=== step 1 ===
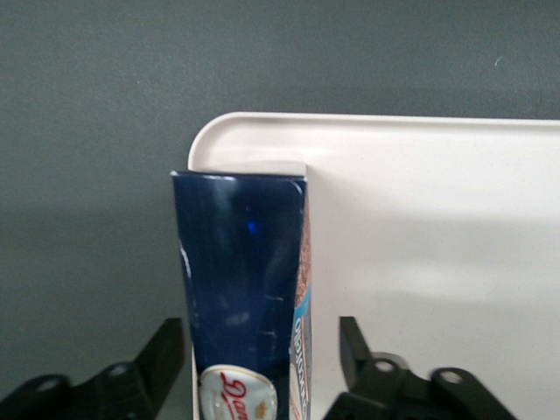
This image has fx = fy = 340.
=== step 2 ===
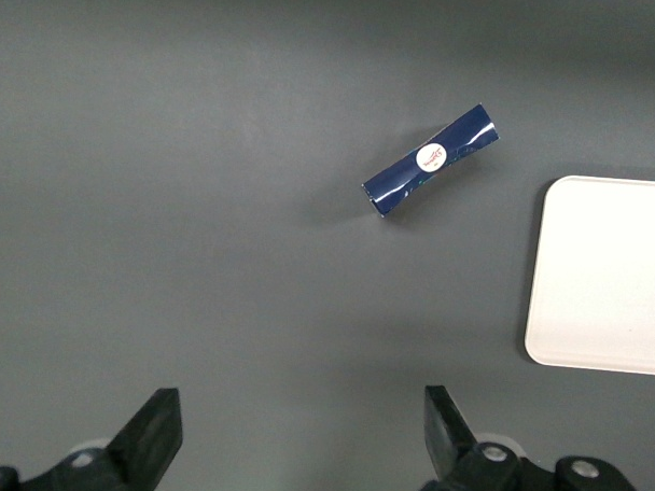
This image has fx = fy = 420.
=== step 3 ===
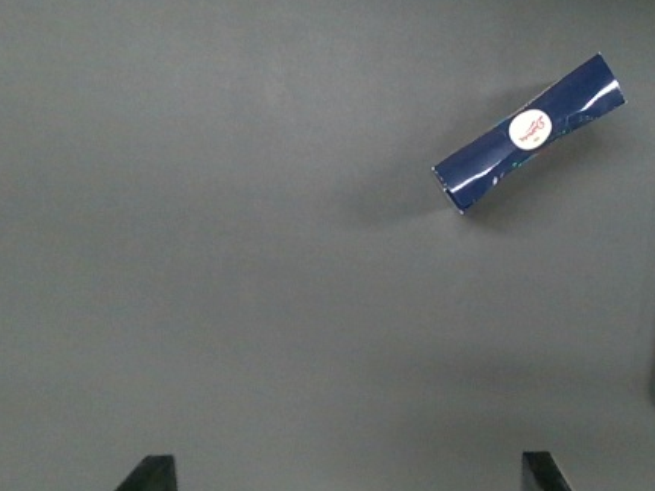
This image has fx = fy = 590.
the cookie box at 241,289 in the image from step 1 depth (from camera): 11.7 centimetres
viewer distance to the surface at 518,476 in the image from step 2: 9.6 centimetres
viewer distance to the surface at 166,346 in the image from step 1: 13.2 centimetres
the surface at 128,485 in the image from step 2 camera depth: 9.4 centimetres
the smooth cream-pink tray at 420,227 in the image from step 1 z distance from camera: 18.2 centimetres
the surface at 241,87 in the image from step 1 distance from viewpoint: 18.2 centimetres
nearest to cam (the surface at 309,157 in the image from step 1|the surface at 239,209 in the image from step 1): The surface at 239,209 in the image from step 1
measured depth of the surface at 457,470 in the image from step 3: 59.3 centimetres
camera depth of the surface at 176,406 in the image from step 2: 14.5 centimetres
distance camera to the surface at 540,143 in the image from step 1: 17.3 centimetres
